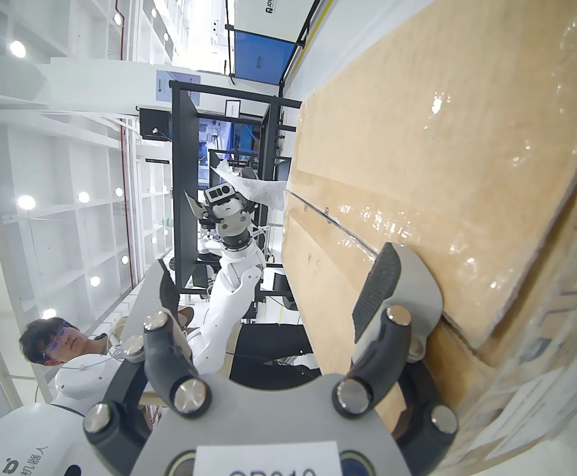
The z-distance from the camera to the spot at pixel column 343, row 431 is 5.2 centimeters.
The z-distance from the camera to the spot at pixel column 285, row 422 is 5.4 centimeters.
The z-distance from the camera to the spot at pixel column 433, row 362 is 7.7 centimeters.
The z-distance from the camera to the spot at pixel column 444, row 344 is 7.3 centimeters.
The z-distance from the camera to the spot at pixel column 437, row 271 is 7.7 centimeters.
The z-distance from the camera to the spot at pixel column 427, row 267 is 8.1 centimeters.
